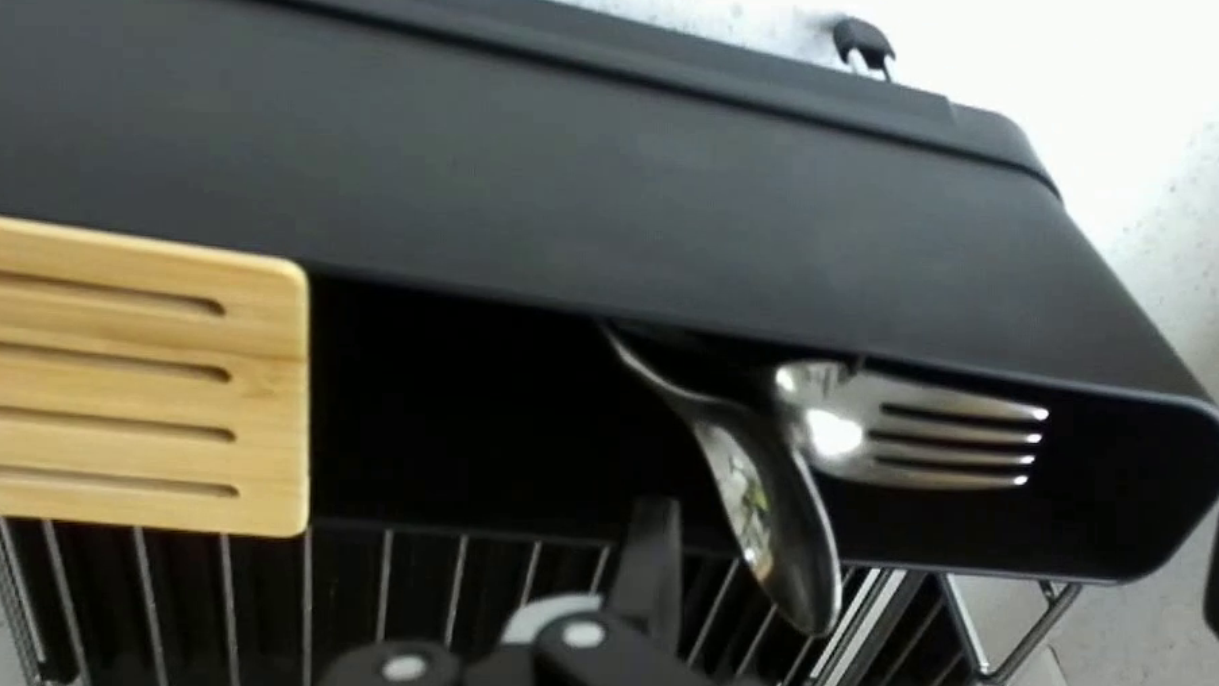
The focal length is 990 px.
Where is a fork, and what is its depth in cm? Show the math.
Pixel: (925, 431)
Edge pixels: (775, 407), (1034, 462)
Apparent span = sqrt((1034 - 775)^2 + (462 - 407)^2) = 265 px
Real span: about 5.4 cm
Depth = focal length * real span / apparent span = 990 * 5.4 / 265 = 20.2 cm
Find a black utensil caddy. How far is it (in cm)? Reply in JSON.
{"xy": [641, 196], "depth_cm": 20.4}
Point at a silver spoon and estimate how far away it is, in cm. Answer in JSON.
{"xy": [770, 521], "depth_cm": 20.7}
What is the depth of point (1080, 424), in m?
0.22
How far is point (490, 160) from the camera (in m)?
0.20
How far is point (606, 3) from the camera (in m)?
0.32
